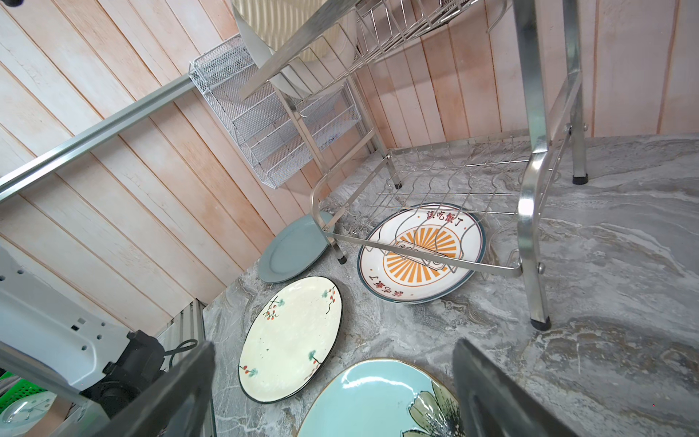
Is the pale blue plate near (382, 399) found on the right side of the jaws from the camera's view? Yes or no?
yes
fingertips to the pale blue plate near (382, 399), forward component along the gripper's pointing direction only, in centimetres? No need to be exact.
About 10 cm, forward only.
